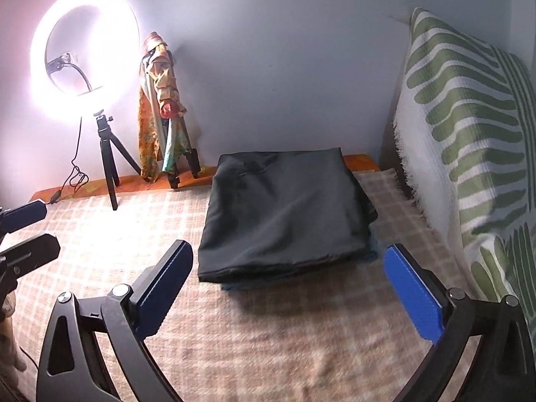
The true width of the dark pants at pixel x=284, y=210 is 25.0 centimeters.
